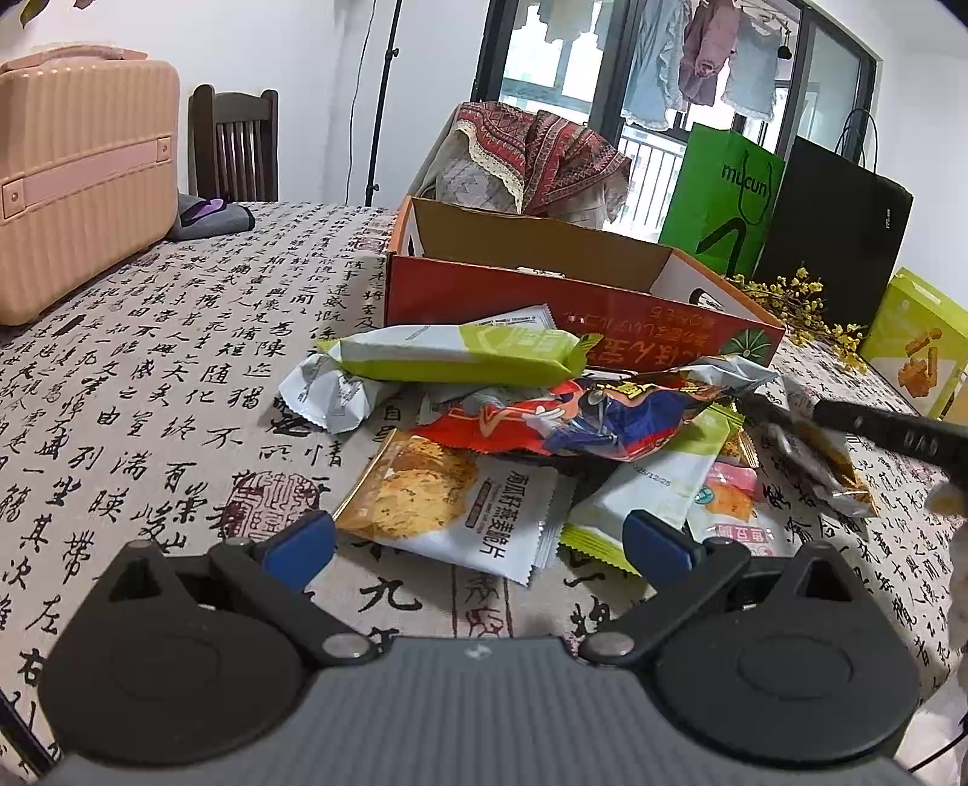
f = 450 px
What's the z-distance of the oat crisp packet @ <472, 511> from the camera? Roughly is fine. 17 cm.
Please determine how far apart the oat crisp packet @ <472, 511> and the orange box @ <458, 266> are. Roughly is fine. 16 cm.
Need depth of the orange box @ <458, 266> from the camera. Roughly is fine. 27 cm.
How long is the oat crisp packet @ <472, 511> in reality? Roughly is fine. 9 cm.
